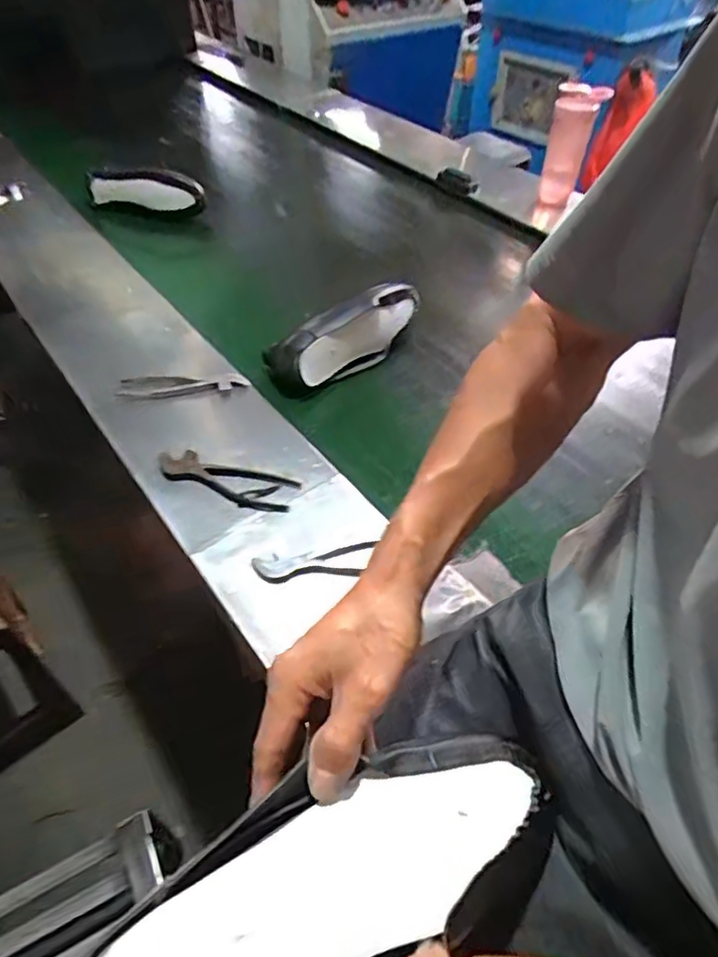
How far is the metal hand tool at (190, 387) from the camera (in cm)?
92.1
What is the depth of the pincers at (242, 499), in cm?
79.0
